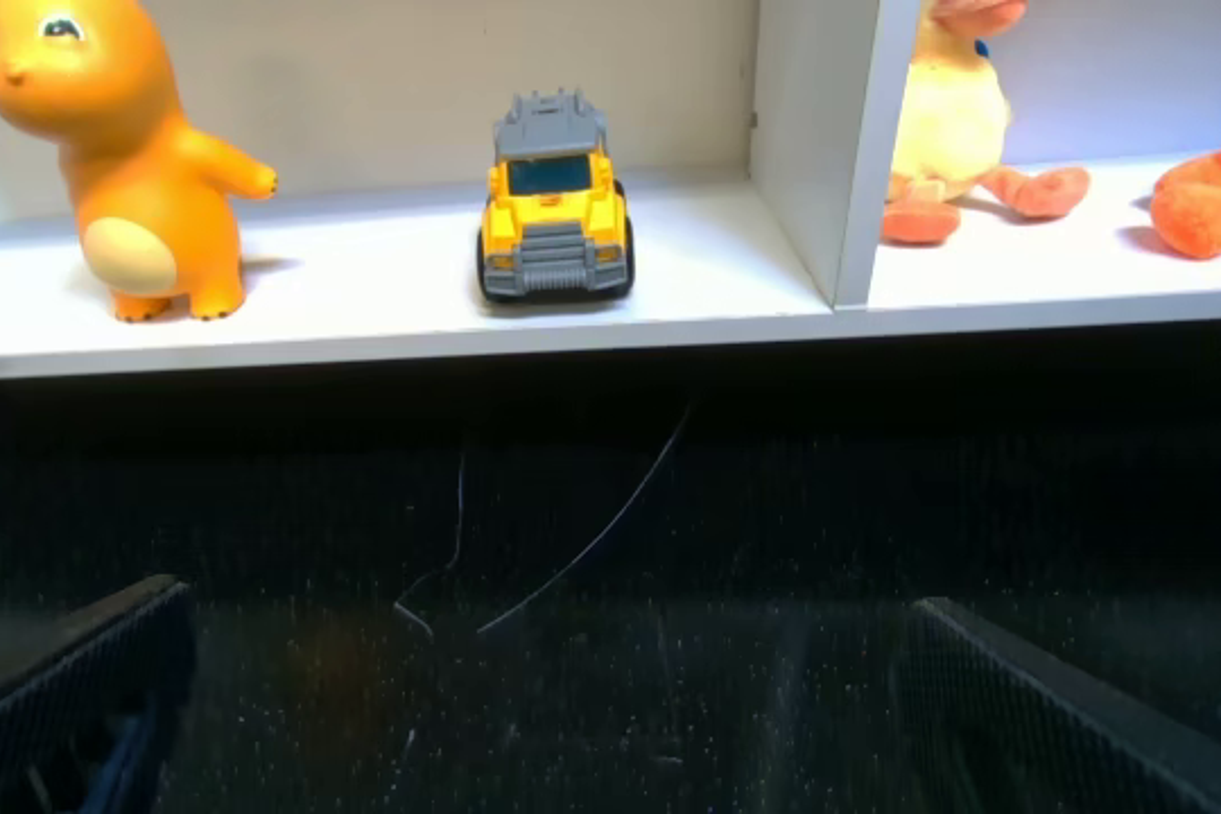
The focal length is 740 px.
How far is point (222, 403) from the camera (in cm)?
44.5
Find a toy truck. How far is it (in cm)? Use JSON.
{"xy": [555, 240], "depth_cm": 27.9}
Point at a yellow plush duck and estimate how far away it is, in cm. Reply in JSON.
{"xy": [957, 109], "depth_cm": 31.6}
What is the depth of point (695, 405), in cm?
39.6
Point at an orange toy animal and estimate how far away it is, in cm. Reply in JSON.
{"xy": [1197, 206], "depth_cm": 27.7}
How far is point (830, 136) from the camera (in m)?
0.279
